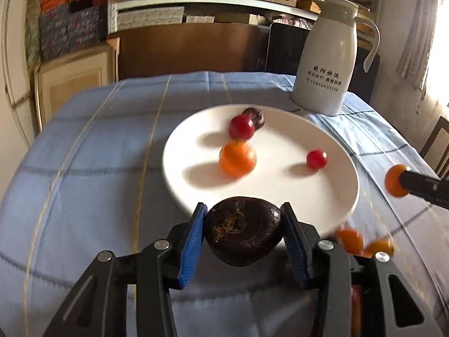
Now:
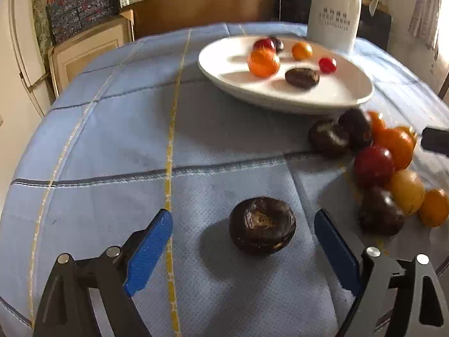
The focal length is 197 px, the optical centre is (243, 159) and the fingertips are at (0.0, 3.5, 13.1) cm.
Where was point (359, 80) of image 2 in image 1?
[346, 175]
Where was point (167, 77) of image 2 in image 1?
[134, 156]
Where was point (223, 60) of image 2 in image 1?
[193, 144]
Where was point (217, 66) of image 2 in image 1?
[183, 158]
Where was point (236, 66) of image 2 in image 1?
[207, 152]
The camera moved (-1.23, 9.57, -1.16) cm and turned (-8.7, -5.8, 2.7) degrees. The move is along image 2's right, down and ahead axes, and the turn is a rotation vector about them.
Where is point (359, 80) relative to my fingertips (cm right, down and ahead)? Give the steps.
In image 1: (346, 175)
Lens distortion: too large to triangulate
Depth by eye ≈ 24.8 cm
Right of the camera ≈ 18.0 cm
Down from the camera ≈ -12.2 cm
Offset = (right, down, depth) - fingertips = (18.0, -12.2, 24.8) - (0.0, 3.5, 13.1) = (18.0, -15.7, 11.7) cm
Would closing now pinch that exact spot? no
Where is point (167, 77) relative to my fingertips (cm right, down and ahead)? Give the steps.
In image 1: (134, 156)
Lens distortion: too large to triangulate
Depth by eye ≈ 28.4 cm
Right of the camera ≈ -12.3 cm
Down from the camera ≈ -13.3 cm
Offset = (right, down, depth) - fingertips = (-12.3, -13.3, 28.4) - (0.0, 3.5, 13.1) = (-12.3, -16.8, 15.3) cm
Would closing now pinch that exact spot? no
